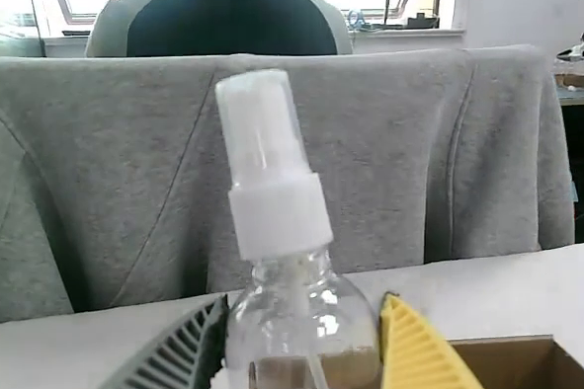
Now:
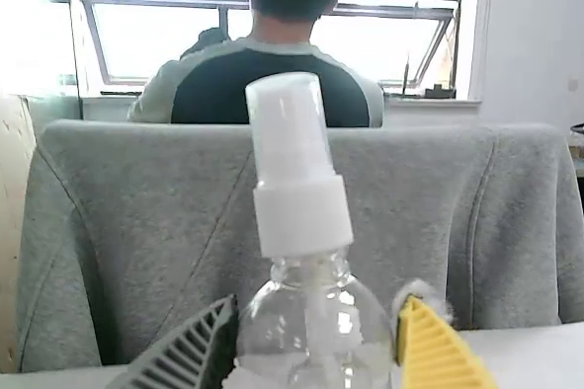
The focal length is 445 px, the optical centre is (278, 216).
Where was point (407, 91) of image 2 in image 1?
[389, 21]
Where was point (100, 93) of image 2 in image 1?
[62, 33]
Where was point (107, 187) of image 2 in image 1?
[56, 127]
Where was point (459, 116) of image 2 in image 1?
[443, 45]
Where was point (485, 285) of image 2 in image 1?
[464, 216]
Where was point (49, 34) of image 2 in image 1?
out of view
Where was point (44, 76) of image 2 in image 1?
[1, 17]
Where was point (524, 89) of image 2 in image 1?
[509, 14]
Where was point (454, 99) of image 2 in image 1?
[437, 28]
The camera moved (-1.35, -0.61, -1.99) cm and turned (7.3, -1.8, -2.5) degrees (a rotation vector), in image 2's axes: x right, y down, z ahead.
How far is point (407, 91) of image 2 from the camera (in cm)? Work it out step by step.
In image 1: (389, 21)
Lens distortion: small
Corrected for the turn = (389, 21) rotated by (-7.3, 1.8, 2.5) degrees = (406, 89)
Shift in y = 89 - 91 = -2 px, too small to triangulate
Depth ≈ 265.9 cm
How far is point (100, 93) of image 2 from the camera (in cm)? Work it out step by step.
In image 1: (62, 33)
Lens distortion: small
Corrected for the turn = (62, 33) rotated by (-7.3, 1.8, 2.5) degrees = (94, 90)
Shift in x = 94 - 100 = -6 px, too small to triangulate
Depth ≈ 235.2 cm
